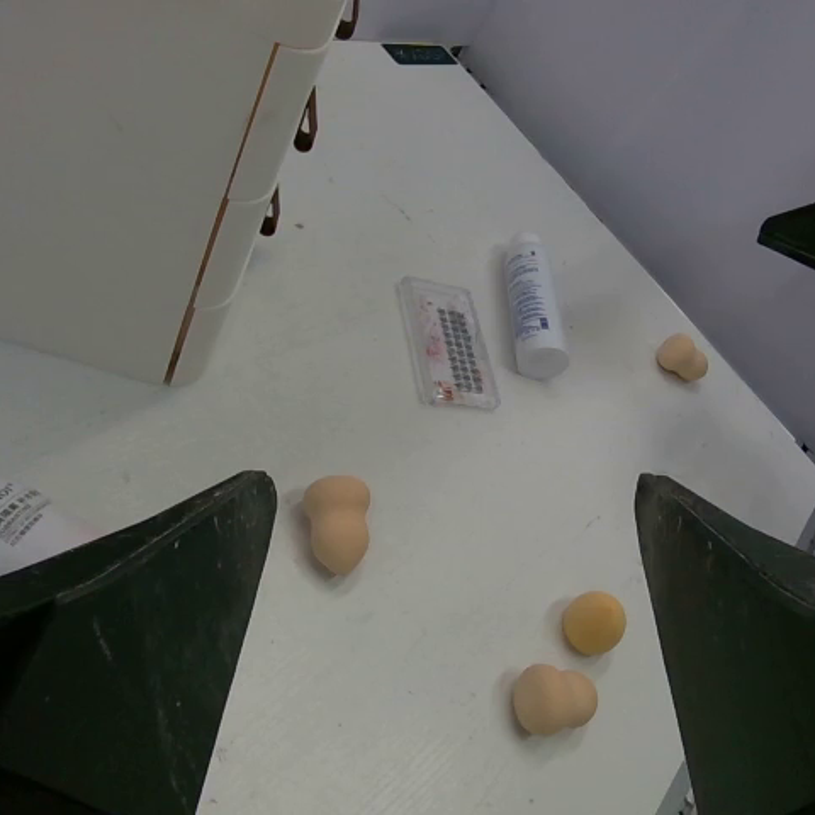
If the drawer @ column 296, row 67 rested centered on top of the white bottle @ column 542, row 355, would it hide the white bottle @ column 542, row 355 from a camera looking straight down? no
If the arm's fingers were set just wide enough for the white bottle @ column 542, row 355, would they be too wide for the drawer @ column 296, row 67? yes
